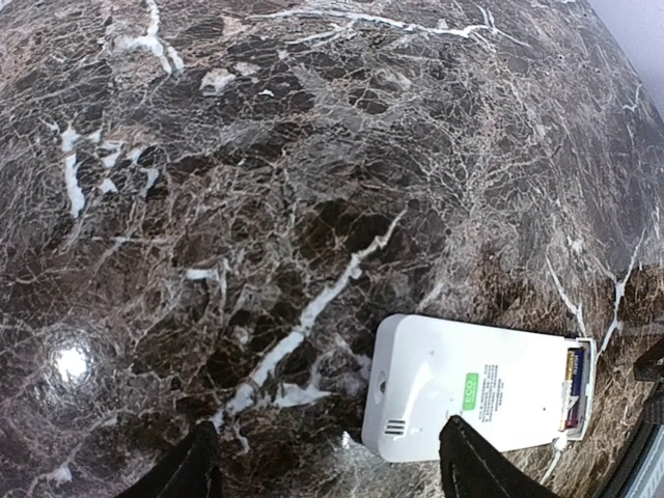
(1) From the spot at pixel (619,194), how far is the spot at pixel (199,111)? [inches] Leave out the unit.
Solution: 12.5
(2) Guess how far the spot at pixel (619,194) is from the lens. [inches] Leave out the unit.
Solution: 8.9
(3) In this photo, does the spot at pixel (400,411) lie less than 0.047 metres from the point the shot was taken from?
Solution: Nope.
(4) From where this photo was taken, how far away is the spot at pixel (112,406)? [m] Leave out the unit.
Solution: 0.100
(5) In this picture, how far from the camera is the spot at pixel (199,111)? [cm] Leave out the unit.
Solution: 13.1
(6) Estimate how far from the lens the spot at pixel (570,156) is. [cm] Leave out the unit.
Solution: 20.6
